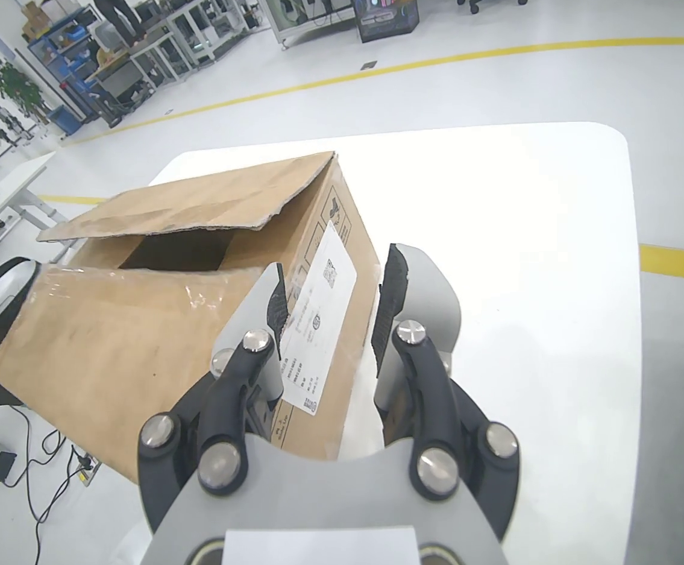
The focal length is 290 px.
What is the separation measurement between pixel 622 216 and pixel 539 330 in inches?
6.37

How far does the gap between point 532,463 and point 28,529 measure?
5.904 feet

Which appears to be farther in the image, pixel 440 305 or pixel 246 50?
pixel 246 50

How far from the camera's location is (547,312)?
265 millimetres

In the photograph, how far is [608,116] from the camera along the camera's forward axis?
114.7 centimetres

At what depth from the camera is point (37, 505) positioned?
1019 mm

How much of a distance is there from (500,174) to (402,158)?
148 millimetres

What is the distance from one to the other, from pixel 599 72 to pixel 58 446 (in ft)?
10.045

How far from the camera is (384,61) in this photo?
2.121m

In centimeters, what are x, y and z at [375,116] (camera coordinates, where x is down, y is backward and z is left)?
(-101.2, -172.5, -18.8)

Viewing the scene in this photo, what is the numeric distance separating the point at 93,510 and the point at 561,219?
1574mm

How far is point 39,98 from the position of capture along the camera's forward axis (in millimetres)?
4000

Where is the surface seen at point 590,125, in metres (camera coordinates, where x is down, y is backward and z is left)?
(-0.207, -0.360, -0.328)

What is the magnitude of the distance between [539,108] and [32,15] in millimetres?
6740

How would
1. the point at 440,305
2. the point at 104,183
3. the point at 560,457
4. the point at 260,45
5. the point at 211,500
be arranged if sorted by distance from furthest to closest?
1. the point at 260,45
2. the point at 104,183
3. the point at 560,457
4. the point at 440,305
5. the point at 211,500

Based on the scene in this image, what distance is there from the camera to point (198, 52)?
4072 mm

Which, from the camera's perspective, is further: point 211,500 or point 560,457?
point 560,457

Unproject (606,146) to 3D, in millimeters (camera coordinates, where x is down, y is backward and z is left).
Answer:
(-166, -334, -325)

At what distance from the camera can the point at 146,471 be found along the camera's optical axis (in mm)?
62

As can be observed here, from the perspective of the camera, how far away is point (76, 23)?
3.786 metres

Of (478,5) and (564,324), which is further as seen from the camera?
(478,5)

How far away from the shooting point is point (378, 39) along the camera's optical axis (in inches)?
94.60

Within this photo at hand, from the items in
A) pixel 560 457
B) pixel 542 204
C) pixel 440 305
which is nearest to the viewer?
pixel 440 305
